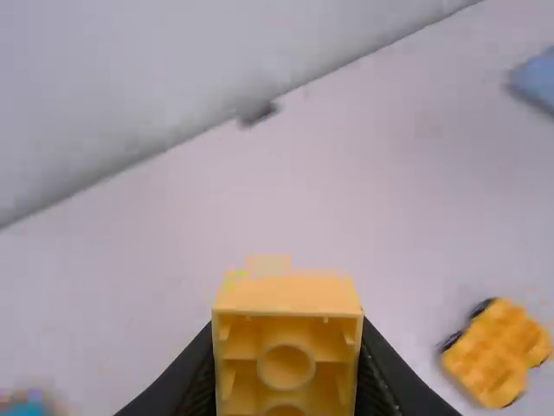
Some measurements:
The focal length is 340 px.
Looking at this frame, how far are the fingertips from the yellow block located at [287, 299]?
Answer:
I estimate 2.7 cm.
